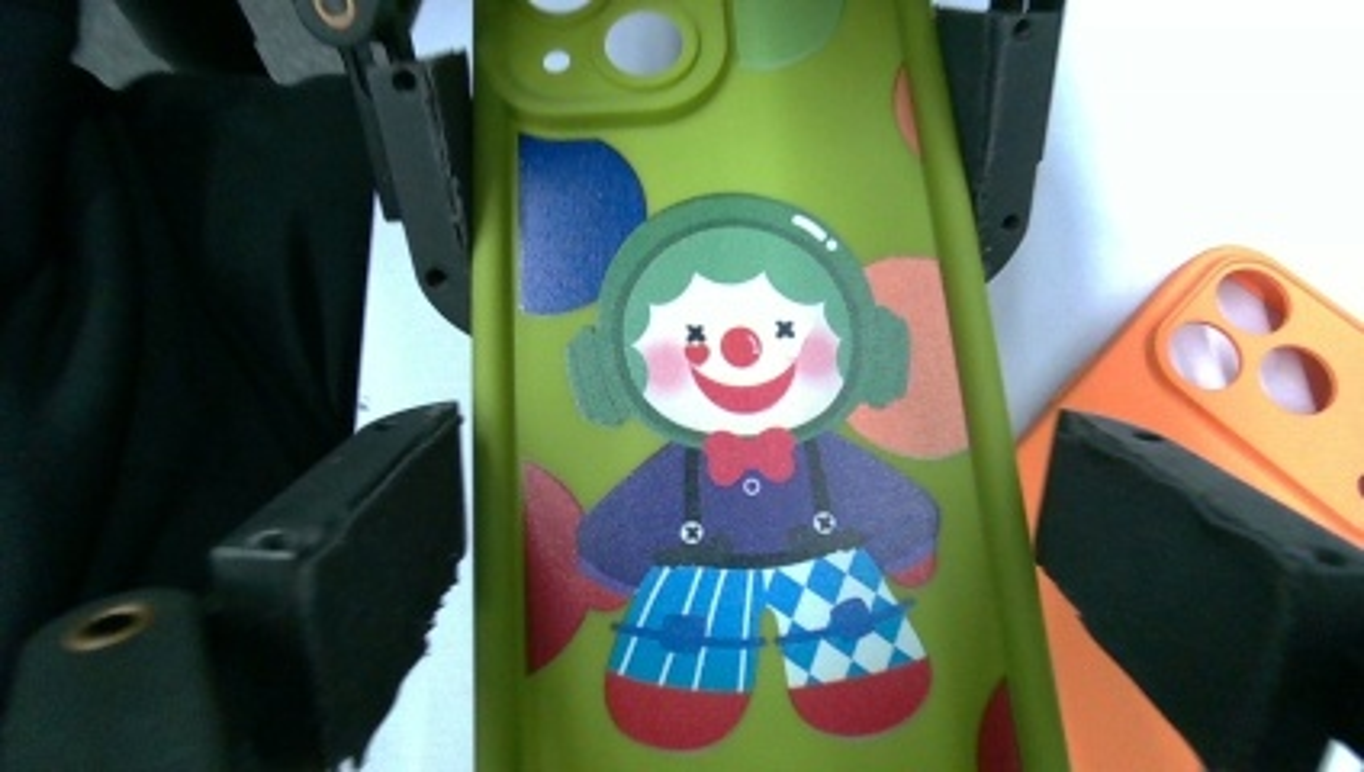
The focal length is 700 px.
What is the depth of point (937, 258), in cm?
9.8
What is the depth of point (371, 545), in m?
0.062
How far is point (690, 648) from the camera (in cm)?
7.9
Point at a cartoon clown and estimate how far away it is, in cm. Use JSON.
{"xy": [764, 522], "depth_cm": 8.3}
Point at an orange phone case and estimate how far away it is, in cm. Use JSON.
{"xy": [1230, 368], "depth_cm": 16.9}
